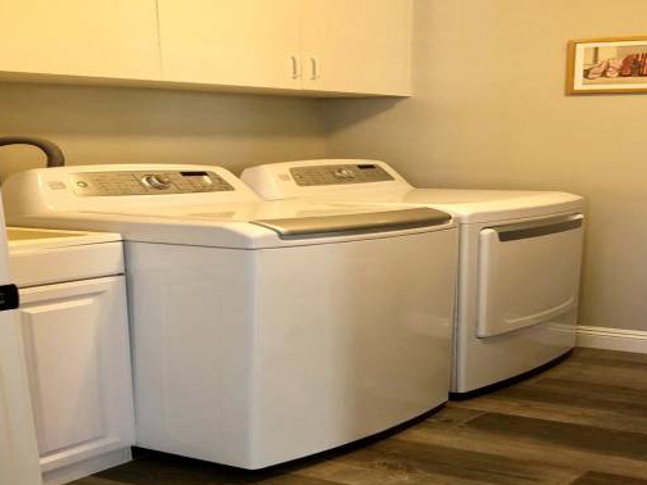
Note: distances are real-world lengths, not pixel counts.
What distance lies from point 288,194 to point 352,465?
1126 mm

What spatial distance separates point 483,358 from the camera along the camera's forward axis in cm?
247

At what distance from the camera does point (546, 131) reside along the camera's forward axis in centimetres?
302

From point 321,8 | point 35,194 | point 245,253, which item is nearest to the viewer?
point 245,253

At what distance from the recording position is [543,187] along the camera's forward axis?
3.06 metres

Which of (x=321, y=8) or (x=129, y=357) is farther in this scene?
(x=321, y=8)

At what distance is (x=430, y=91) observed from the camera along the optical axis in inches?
129

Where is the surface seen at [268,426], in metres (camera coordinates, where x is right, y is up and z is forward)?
(-0.15, -0.51, 1.86)

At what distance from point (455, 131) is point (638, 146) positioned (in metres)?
0.85

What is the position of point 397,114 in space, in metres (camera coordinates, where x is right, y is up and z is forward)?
(0.37, 0.64, 3.39)

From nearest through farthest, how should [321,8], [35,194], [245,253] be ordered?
[245,253] → [35,194] → [321,8]

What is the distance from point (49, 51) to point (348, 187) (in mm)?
1364

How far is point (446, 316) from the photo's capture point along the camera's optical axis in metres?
2.30

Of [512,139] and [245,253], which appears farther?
[512,139]

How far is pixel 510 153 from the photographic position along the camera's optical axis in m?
3.12

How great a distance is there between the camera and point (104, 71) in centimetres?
211

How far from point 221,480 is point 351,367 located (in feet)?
1.57

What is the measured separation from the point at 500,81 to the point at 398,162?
644 mm

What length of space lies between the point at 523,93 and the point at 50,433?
7.70ft

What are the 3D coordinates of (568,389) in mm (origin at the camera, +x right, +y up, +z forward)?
(955, -574, 2553)

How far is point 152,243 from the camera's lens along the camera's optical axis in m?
1.93

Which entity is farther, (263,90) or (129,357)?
(263,90)

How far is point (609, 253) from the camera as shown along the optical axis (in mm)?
2956
